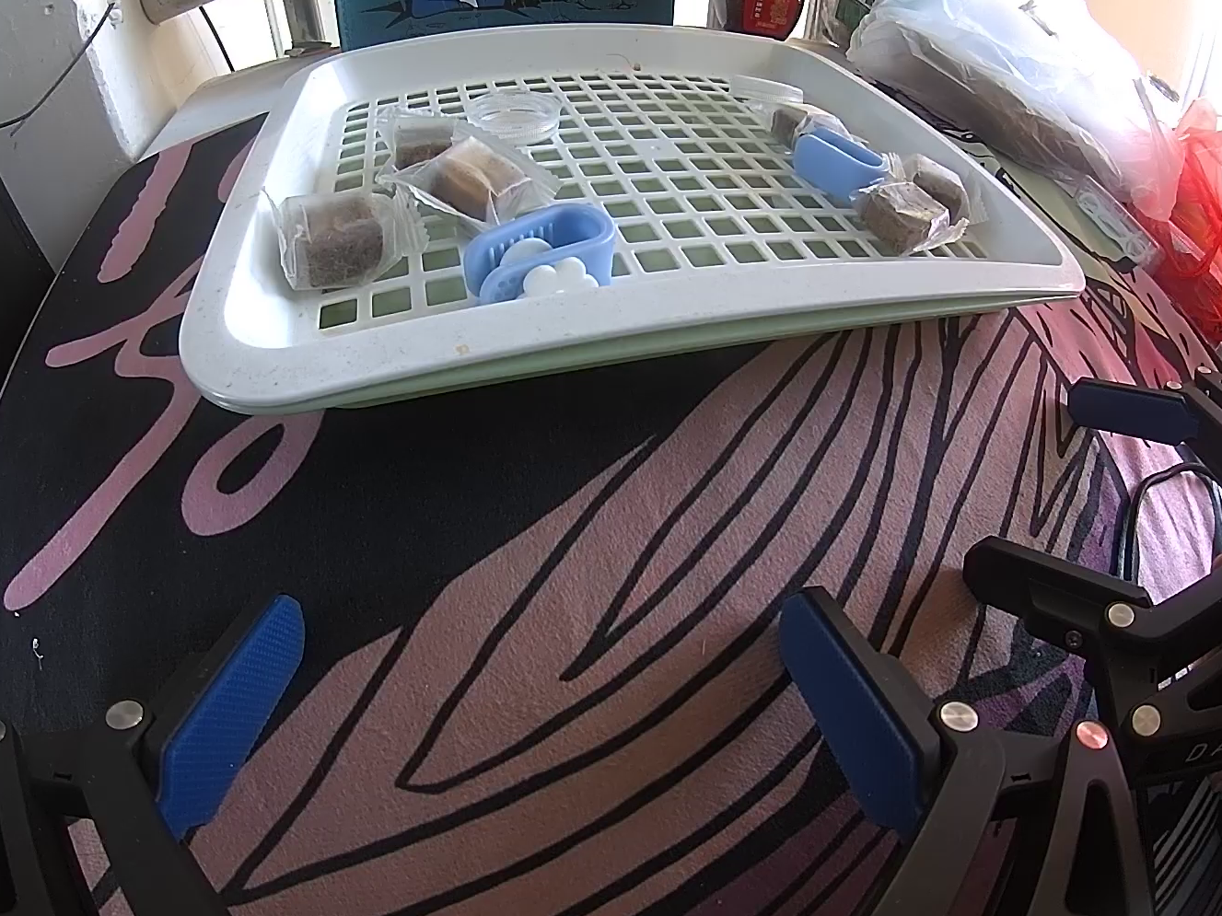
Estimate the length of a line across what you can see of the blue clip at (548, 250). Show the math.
Real size ≈ 3.9 cm
Edge pixels: (463, 263), (615, 240)
Size in pixels = √((615 − 463)² + (263 − 240)²) = 154 px
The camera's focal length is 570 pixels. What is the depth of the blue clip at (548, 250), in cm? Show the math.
Distance = focal length × real size / size in pixels = 570 × 3.9 / 154 = 14.4 cm
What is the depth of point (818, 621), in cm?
9.1
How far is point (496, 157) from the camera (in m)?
0.162
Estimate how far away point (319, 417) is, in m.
0.143
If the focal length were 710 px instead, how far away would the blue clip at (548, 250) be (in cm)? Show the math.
Distance = focal length × real size / size in pixels = 710 × 3.9 / 154 = 18.0 cm
